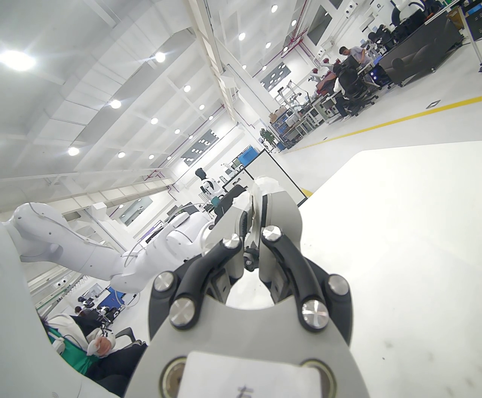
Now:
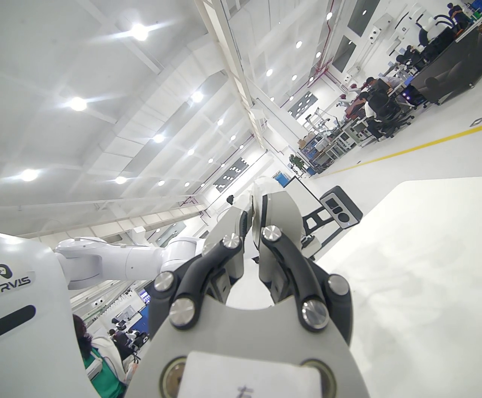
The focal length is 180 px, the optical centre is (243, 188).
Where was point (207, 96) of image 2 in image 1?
[171, 57]
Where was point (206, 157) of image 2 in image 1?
[172, 127]
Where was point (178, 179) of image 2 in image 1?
[141, 151]
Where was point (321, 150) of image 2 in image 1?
[291, 125]
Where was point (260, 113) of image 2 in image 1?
[231, 82]
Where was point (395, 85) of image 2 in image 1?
[364, 63]
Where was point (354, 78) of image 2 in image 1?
[327, 53]
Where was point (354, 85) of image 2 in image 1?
[327, 60]
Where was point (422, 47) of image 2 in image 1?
[393, 27]
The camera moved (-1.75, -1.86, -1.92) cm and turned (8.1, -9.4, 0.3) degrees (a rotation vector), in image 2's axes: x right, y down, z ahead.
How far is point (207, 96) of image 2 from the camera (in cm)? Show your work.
Match in image 1: (171, 57)
Lens distortion: too large to triangulate
Estimated depth ≈ 421.1 cm
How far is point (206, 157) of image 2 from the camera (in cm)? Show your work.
Match in image 1: (172, 127)
Lens distortion: small
Without the rotation = (172, 127) rotated by (-8.1, 9.4, -0.3) degrees = (206, 157)
Parallax in x = 206 - 206 = 0 px, too small to triangulate
Estimated depth ≈ 624.1 cm
